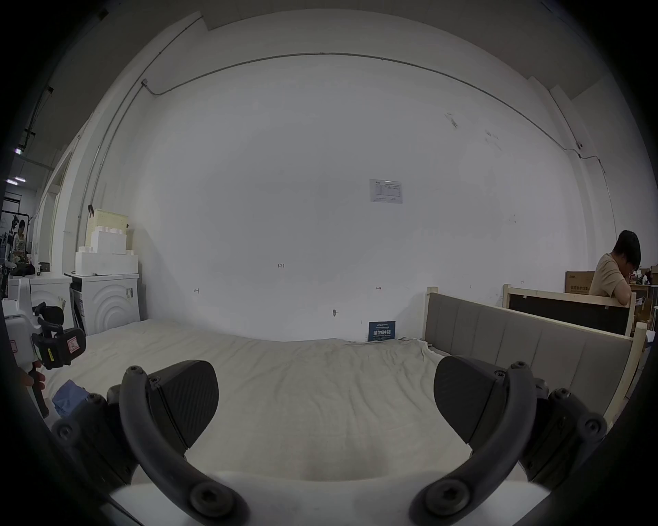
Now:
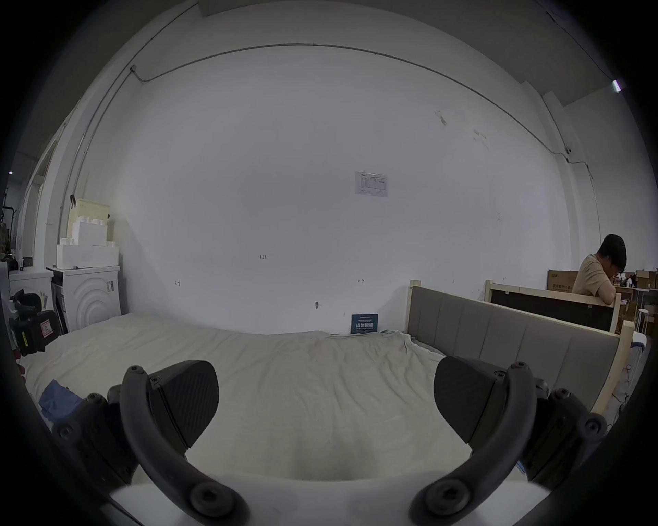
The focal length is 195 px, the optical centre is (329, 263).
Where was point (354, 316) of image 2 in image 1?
[371, 324]
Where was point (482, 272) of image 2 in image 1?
[499, 276]
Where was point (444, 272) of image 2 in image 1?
[461, 278]
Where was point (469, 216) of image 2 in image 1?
[484, 219]
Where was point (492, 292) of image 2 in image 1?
[510, 296]
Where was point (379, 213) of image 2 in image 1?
[395, 220]
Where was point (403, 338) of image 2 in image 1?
[420, 345]
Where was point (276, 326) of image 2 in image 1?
[293, 333]
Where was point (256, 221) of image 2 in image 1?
[273, 230]
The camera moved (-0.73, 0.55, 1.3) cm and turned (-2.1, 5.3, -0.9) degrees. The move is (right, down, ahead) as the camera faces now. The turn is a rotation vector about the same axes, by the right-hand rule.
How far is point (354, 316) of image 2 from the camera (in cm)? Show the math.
Same point in image 1: (371, 324)
Lens distortion: small
Corrected for the turn = (371, 324) rotated by (2.1, -5.3, 0.9) degrees = (351, 316)
Disparity in x = 351 - 354 = -3 px, too small to triangulate
Estimated depth ≈ 120.6 cm
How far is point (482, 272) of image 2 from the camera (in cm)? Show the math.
Same point in image 1: (499, 276)
Lens distortion: too large to triangulate
Estimated depth ≈ 131.2 cm
